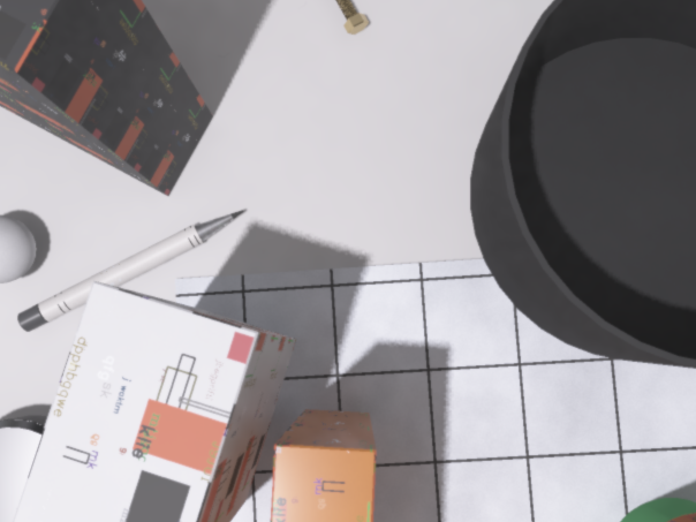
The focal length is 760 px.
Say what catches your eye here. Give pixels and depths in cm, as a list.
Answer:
- box [322,521]: 26.9 cm

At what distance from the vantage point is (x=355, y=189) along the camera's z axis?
455 millimetres

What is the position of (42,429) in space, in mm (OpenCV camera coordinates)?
(-168, 92, 408)

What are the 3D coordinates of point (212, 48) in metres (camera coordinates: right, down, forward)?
(-0.083, -0.130, 0.466)

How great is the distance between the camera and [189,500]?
0.264 meters

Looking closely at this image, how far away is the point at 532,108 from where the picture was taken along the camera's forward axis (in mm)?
452

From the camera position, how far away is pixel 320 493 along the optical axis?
27.1 centimetres

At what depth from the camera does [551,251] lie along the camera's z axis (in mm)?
442

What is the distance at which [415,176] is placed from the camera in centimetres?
45.5

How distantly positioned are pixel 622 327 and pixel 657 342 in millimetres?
21

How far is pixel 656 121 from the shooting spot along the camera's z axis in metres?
0.450

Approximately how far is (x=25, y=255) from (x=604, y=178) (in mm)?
337

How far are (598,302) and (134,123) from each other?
10.76 inches

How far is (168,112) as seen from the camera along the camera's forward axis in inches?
15.40

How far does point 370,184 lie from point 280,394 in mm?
135
